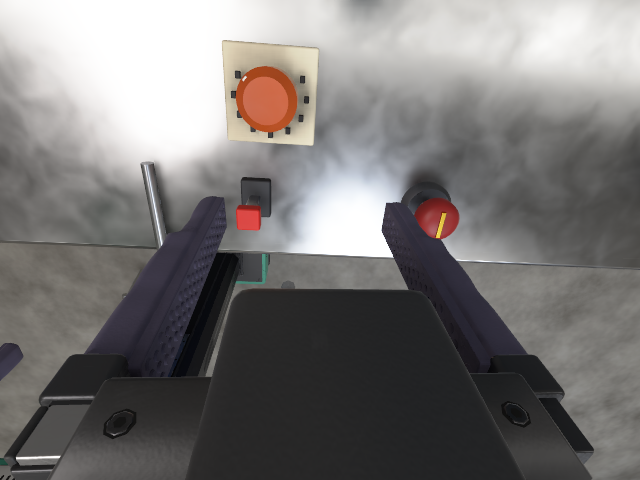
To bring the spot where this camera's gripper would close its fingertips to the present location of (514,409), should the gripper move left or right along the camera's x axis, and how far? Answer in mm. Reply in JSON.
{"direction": "right", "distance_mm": 42}

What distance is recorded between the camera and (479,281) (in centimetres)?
170.6

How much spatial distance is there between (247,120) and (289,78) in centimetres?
6.4

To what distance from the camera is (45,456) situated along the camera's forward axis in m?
0.06

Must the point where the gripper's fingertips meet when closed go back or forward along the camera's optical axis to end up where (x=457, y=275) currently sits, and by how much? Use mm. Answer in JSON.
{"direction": "back", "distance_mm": 56}

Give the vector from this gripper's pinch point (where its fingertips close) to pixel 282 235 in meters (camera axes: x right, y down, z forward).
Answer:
(-0.049, 0.006, 0.323)

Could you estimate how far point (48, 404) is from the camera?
0.06 m

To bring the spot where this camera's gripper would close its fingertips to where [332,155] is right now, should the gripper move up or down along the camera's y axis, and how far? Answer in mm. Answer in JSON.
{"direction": "up", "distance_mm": 100}

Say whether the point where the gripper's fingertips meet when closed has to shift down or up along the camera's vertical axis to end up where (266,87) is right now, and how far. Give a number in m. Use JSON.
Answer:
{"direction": "up", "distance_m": 0.145}

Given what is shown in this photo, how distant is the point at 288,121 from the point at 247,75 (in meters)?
0.06

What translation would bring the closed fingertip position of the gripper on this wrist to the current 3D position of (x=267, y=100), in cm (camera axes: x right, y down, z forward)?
(-4.8, -13.4, 17.5)

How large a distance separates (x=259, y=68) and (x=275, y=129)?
0.202ft

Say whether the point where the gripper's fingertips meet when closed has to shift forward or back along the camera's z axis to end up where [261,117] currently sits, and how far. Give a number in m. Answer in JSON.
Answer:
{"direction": "forward", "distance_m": 0.183}

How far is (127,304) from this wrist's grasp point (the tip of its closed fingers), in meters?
0.10

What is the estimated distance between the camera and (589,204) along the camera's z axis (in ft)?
1.58

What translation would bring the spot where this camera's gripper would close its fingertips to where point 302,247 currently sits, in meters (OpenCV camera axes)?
(-0.020, 0.025, 0.334)

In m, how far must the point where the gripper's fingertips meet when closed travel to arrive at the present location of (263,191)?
0.29

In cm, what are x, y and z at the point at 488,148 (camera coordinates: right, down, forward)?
(22.6, -12.3, 43.8)

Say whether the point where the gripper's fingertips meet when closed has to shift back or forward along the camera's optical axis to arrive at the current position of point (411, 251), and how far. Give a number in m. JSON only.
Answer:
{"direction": "back", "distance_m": 0.038}

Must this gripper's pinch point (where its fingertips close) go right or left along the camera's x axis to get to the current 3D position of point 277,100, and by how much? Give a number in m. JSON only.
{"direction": "left", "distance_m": 0.038}
